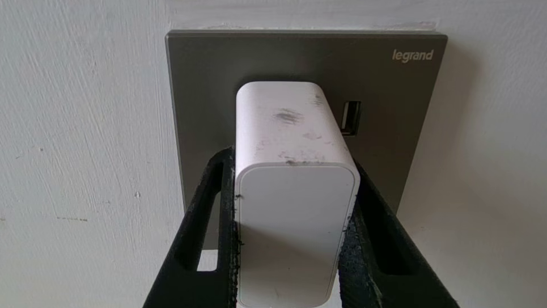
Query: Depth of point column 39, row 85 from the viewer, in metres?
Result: 0.124m.
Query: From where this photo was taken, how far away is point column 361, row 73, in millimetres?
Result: 124mm.
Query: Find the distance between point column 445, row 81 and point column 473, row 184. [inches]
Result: 2.0in.
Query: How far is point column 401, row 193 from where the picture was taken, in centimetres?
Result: 15.0cm.
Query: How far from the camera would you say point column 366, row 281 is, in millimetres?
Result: 79mm.
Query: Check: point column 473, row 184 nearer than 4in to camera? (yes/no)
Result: No.
